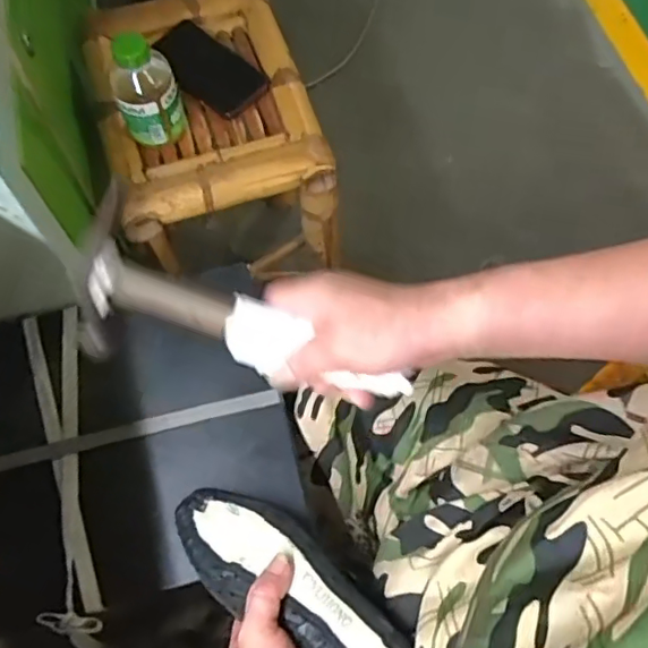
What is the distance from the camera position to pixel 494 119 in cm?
143.3

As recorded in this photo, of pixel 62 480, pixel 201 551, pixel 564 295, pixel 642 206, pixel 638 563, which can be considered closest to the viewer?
pixel 638 563

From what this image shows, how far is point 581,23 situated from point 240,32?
1.00 m

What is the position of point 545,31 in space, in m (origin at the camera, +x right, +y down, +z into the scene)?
(0.518, -0.685, 1.510)

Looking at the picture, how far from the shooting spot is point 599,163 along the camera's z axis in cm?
141.6

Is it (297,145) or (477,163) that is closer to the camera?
(297,145)

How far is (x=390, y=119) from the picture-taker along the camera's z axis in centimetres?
144.5

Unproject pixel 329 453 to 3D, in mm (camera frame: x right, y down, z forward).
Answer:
(5, 133, 660)

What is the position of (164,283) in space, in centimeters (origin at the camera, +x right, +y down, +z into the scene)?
(-10.7, -2.7, 43.6)

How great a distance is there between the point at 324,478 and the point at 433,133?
3.306 ft

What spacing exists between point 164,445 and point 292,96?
1.531 ft

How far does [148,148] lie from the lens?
80.4 cm

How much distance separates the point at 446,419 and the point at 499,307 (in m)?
0.21

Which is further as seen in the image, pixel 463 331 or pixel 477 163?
pixel 477 163

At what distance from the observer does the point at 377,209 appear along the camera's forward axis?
151.4 cm

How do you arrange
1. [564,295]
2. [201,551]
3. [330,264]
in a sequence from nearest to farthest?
[564,295] < [201,551] < [330,264]

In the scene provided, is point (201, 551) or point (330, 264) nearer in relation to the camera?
point (201, 551)

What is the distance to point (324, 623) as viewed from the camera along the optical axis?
486 mm

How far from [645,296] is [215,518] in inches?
15.12

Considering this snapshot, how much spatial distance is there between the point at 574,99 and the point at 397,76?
399mm

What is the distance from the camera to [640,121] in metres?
1.41

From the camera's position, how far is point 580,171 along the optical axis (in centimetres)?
142.7

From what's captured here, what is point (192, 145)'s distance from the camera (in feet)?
2.71
